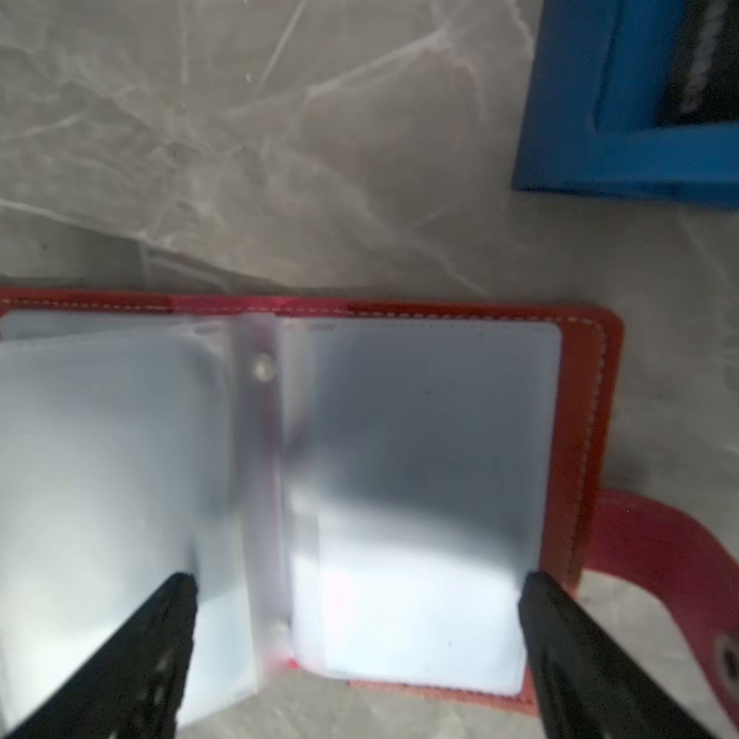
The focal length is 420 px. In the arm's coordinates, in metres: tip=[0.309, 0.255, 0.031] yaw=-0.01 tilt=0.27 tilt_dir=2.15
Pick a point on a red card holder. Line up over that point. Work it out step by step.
Red card holder: at (613, 532)
Spot straight below the gripper: (347, 584)
Offset right in the image ≈ 0.061 m
Offset up in the image ≈ 0.014 m
Image right, in the arm's axes = (cos(yaw), sin(yaw)) = (cos(-0.01), sin(-0.01)) = (1.000, -0.010)
Image up, in the arm's axes = (-sin(yaw), cos(yaw)) = (0.010, 1.000)
Move = offset right * image right + offset up * image up = 0.061 * (1.000, -0.010) + 0.014 * (0.010, 1.000) = (0.061, 0.013) m
Target = tip + move = (0.309, 0.255) + (0.061, 0.013) = (0.370, 0.268) m
Distance to move = sqrt(0.061^2 + 0.013^2) = 0.062 m
Already lined up (within 0.02 m)? 0.062 >= 0.02, so no
